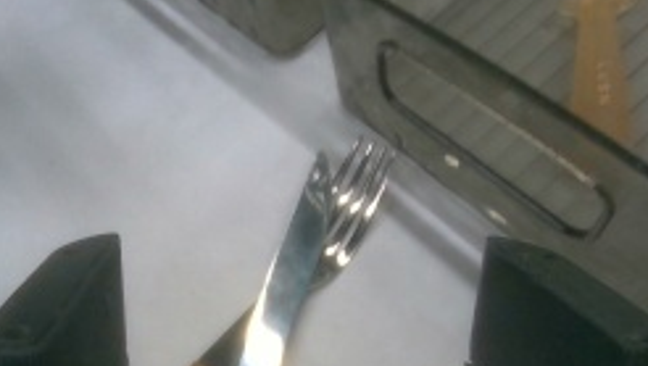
**Question:** Estimate the distance from the camera to the surface at (x=530, y=48). Give it in inches. Format: JSON
**Answer:** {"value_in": 9.9}

**Question:** Now find how far the fork at (x=354, y=190) is from the knife blade at (x=277, y=298). Give it in inches. Format: JSON
**Answer:** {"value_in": 2.1}

**Question:** Depth to the fork at (x=354, y=190), please. Give it in inches. Format: JSON
**Answer:** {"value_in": 9.1}

**Question:** I want to know how far the knife blade at (x=277, y=298) is from the camera. Give it in inches. Format: JSON
**Answer:** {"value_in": 8.2}

